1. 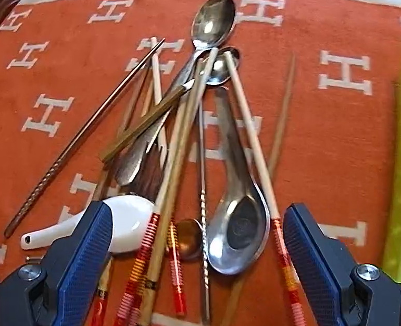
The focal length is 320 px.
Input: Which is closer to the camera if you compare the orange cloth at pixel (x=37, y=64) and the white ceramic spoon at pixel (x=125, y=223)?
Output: the white ceramic spoon
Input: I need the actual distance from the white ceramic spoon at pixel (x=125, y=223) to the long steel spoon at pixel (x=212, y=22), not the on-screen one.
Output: 0.194 m
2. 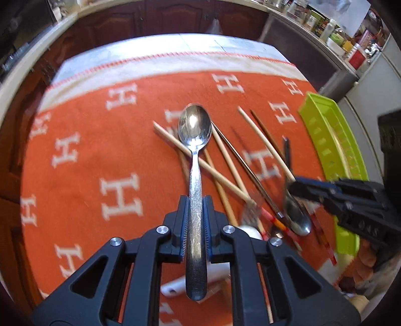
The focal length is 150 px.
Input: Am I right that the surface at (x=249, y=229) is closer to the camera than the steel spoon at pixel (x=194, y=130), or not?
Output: yes
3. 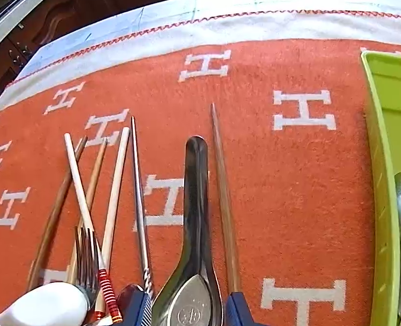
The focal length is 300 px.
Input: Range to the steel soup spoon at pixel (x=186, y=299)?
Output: 0.147 m
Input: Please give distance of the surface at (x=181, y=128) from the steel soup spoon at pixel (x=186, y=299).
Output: 0.132 m
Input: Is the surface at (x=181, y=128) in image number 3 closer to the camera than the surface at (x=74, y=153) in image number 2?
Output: no
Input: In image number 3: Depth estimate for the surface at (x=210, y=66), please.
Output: 0.275 m
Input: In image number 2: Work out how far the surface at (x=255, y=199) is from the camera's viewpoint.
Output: 0.166 m
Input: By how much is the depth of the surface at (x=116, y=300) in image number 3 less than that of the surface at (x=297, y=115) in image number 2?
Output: 0.081 m
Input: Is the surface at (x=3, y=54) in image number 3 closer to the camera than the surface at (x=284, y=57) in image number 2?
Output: no
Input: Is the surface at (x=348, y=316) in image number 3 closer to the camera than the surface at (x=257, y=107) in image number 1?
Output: yes
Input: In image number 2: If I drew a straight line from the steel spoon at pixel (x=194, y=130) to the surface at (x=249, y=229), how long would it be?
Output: 0.122 m
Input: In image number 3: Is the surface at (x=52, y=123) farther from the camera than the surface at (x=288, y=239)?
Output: yes
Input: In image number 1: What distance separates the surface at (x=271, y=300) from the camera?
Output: 0.183 m
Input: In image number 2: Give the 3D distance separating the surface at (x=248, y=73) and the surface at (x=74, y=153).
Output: 0.330 m
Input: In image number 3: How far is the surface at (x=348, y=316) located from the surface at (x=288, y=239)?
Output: 0.055 m
